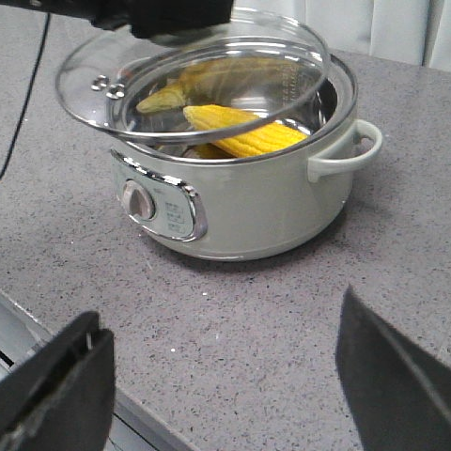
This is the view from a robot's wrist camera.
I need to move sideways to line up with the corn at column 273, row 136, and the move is 2.1 in to the right.
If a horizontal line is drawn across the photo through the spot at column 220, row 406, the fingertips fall above it.
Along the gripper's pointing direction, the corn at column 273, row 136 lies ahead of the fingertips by 13.7 in.
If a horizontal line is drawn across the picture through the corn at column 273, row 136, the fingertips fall below it.
